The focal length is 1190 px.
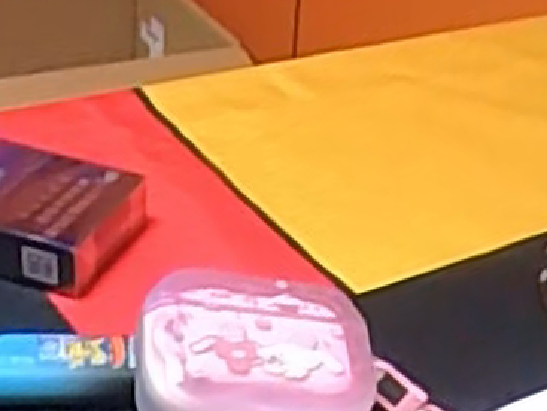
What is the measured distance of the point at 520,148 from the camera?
1.647 ft

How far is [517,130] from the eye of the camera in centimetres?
51.5

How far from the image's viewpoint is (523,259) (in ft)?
1.379

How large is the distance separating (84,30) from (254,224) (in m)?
0.730

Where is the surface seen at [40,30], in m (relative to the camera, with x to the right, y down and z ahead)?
(-0.211, -0.160, 1.125)

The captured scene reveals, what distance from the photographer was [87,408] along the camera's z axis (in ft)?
1.137

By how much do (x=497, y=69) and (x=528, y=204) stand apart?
0.381 feet

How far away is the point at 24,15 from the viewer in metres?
1.111

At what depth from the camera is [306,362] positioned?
12.91 inches

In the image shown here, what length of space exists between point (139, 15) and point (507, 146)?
0.669 meters

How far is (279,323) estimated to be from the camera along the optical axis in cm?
33.7

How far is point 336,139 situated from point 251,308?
170mm

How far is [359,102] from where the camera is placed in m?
0.526

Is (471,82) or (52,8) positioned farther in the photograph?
(52,8)

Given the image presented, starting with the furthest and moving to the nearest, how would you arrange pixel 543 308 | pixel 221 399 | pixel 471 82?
pixel 471 82, pixel 543 308, pixel 221 399

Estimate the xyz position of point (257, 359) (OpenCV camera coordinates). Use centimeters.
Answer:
(-0.4, 4.2, 32.3)

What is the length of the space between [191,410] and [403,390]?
6.8cm

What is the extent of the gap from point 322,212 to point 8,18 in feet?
2.390

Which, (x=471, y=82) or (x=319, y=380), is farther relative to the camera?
(x=471, y=82)

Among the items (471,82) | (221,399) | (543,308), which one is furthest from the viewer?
(471,82)

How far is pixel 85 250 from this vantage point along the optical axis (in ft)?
1.283

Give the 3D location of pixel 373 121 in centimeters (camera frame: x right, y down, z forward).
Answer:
(4.3, -3.6, 51.0)
